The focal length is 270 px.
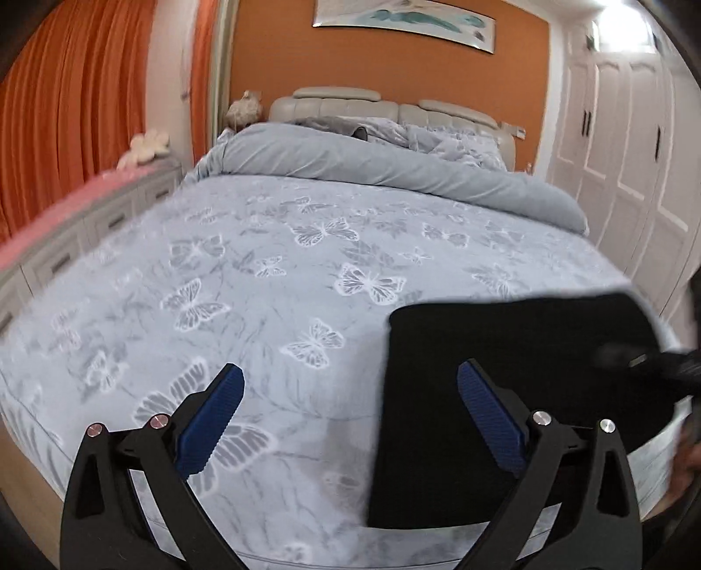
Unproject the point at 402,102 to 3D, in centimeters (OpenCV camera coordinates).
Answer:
(41.1, -140.5, 170.4)

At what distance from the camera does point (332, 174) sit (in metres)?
0.980

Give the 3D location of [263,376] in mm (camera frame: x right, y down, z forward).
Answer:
(-94, 100, 272)

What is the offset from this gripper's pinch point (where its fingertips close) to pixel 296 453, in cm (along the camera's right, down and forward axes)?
(-4.7, 11.6, 7.4)

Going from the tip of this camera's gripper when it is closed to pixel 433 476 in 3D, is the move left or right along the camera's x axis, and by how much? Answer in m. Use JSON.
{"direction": "right", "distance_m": 0.071}

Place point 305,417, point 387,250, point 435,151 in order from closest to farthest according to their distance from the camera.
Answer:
point 305,417
point 387,250
point 435,151

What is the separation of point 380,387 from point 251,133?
120.1 centimetres

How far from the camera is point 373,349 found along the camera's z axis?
319 mm

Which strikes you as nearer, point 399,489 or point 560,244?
point 399,489

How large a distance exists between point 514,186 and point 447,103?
1.195m

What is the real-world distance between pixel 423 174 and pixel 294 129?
2.092 feet

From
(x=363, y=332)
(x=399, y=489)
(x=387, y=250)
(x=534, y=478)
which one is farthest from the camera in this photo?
(x=387, y=250)

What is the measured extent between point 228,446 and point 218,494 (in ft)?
0.166

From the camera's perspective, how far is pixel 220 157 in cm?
96.7

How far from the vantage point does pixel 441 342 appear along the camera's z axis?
311 mm

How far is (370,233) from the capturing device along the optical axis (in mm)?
595

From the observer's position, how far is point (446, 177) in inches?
36.48

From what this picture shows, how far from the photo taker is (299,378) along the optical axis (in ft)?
0.906

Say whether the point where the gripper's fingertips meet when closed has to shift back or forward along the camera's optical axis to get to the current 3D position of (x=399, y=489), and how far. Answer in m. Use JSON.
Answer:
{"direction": "forward", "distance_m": 0.042}

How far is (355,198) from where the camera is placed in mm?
814

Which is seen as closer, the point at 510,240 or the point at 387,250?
the point at 387,250

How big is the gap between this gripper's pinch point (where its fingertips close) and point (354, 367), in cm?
17.6

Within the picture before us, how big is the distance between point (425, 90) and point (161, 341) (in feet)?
7.333

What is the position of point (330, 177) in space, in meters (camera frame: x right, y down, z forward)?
(-0.073, -0.414, 0.985)

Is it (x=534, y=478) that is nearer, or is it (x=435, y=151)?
(x=534, y=478)

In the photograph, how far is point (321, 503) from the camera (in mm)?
167

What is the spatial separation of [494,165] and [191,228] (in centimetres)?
153.4
